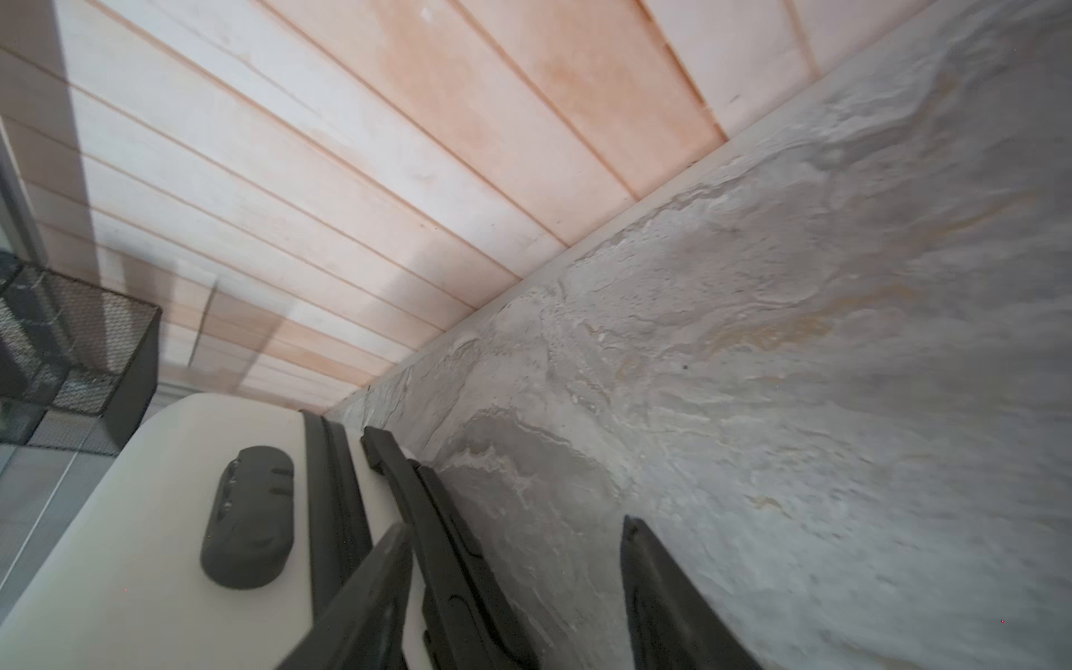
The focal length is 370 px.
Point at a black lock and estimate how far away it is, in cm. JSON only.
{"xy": [249, 517], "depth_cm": 18.2}
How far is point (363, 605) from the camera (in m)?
0.07
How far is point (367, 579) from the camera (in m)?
0.07
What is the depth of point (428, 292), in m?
0.42
